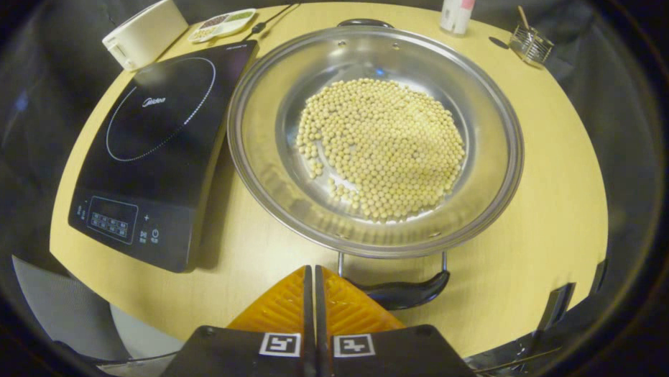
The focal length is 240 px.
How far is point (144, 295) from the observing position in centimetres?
18.1

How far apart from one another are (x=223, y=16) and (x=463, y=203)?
0.678 meters

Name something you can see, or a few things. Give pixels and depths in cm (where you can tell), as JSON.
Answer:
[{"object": "induction cooktop", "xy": [157, 143], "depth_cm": 18.7}, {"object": "counter", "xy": [545, 151]}]

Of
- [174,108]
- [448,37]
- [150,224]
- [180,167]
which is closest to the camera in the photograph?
[150,224]

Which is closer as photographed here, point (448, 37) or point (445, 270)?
point (445, 270)

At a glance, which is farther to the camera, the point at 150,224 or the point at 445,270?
the point at 445,270

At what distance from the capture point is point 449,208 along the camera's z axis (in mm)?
201

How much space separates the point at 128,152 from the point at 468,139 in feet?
1.288

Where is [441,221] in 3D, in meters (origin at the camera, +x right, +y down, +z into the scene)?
(0.095, 0.034, 0.188)

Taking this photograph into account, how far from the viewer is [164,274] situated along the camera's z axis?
0.192m

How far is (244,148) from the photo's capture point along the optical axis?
6.79 inches

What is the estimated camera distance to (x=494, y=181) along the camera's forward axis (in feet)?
0.581

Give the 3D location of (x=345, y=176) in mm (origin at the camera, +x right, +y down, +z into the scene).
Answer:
(11, -13, 223)

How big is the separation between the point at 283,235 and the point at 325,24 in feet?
1.503

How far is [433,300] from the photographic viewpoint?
0.184 metres

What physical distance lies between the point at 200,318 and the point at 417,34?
44.4 centimetres

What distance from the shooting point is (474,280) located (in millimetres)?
188

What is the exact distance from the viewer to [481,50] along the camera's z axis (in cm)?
32.9
